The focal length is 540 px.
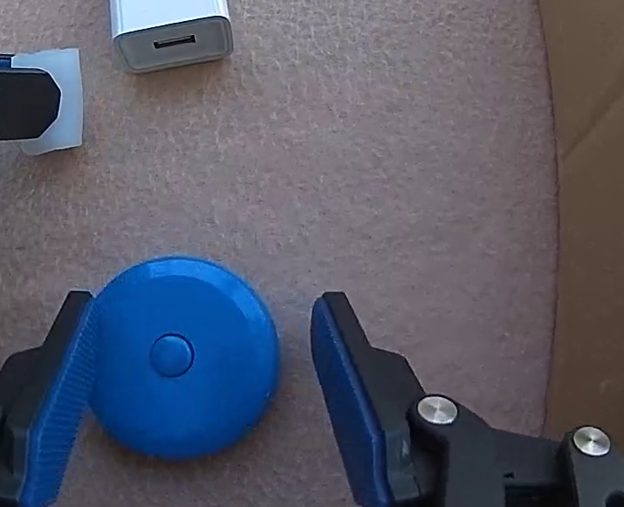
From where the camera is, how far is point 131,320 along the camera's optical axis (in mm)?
121

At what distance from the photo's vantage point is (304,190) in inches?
5.80

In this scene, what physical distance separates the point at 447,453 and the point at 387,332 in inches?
2.55

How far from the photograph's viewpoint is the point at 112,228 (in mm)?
141

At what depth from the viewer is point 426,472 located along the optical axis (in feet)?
0.255

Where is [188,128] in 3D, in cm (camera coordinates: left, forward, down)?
(3.5, 14.9, -3.6)

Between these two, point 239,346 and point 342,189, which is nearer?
point 239,346

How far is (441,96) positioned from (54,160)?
0.390 feet

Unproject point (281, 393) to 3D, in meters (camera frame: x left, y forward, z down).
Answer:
(0.007, 0.135, 0.036)

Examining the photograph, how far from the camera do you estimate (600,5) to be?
11.6 cm

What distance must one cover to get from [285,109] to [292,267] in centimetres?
4.6

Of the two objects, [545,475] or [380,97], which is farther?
[380,97]

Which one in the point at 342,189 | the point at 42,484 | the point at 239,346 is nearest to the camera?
the point at 42,484

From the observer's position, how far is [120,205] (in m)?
0.143

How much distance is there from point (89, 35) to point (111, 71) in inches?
0.70

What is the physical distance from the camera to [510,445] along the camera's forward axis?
83mm

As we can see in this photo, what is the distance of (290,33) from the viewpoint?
15.9 cm

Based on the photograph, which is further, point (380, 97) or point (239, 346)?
point (380, 97)

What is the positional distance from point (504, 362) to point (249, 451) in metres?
0.071

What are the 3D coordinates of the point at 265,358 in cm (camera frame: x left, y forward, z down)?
(1.0, 12.4, 2.5)

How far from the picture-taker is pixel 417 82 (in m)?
0.158

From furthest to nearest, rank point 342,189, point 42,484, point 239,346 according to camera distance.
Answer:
point 342,189
point 239,346
point 42,484

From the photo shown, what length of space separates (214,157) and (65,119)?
0.146ft
